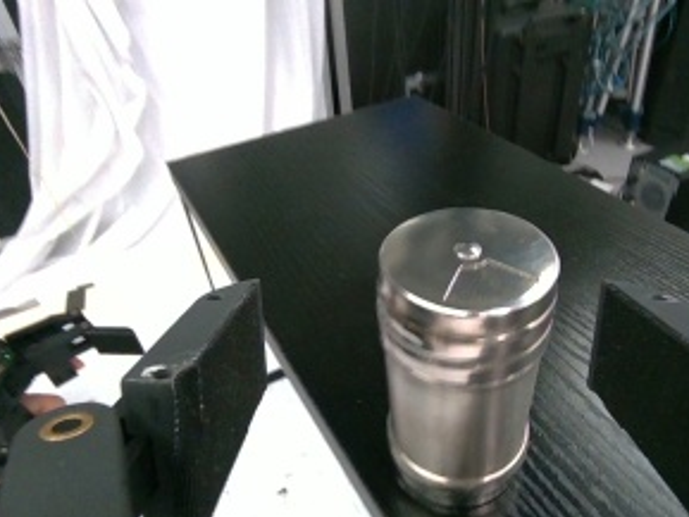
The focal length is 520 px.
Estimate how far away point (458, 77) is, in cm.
176.7
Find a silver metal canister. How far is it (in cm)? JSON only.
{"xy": [468, 260], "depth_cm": 11.5}
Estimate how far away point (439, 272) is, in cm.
11.2
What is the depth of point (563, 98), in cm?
200.9
